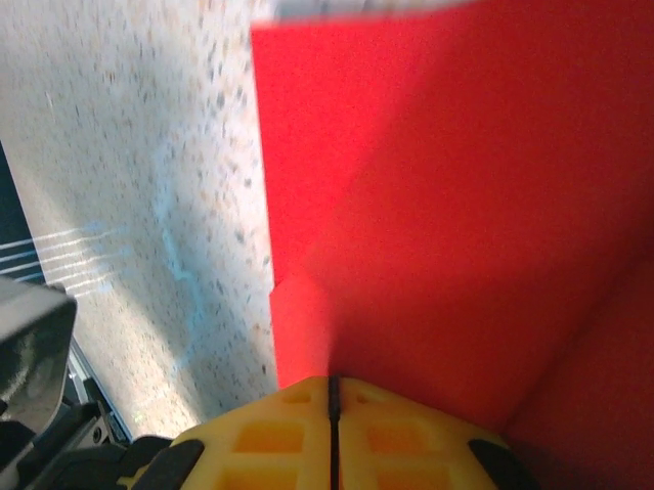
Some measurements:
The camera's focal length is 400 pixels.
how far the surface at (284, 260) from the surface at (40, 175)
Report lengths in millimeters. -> 342 millimetres.
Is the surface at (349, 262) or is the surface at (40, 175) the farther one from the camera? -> The surface at (40, 175).
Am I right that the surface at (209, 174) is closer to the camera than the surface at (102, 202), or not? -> Yes.
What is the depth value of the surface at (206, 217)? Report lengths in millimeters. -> 122 millimetres.
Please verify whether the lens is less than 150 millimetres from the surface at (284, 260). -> Yes.
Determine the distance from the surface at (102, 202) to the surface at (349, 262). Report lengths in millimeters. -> 183 millimetres.
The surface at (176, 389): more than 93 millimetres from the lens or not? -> Yes.
